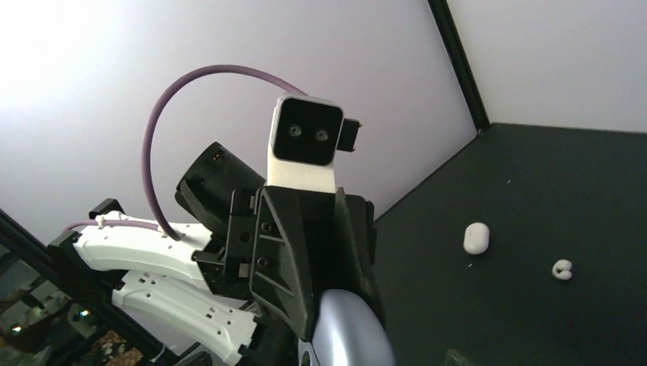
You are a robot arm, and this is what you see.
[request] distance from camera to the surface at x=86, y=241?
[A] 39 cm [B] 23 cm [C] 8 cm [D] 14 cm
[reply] A
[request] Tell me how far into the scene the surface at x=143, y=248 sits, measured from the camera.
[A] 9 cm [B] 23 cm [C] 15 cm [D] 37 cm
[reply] D
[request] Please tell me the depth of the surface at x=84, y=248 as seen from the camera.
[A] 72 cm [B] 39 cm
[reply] B
